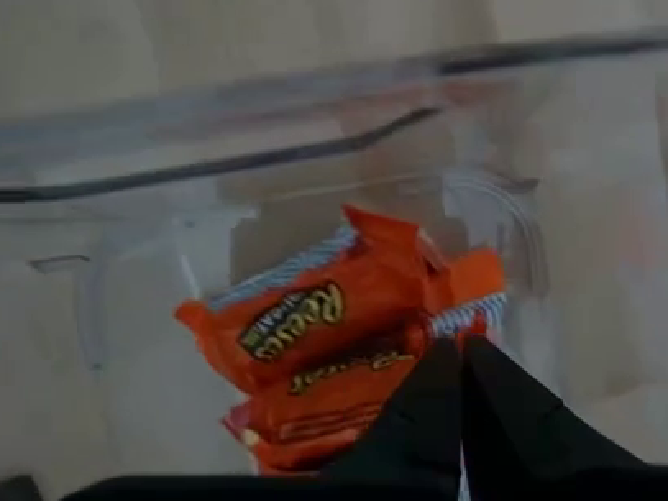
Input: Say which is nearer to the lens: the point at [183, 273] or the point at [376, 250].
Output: The point at [376, 250].
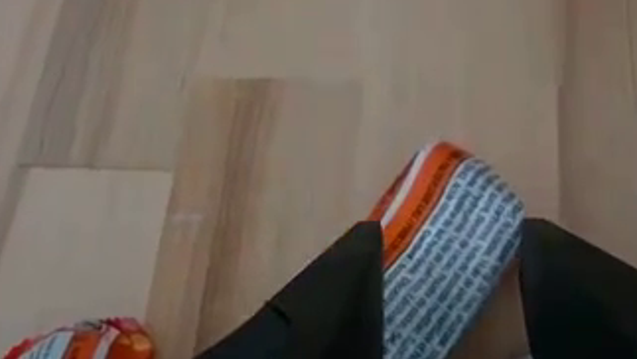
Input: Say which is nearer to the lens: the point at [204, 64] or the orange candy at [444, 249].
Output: The orange candy at [444, 249].
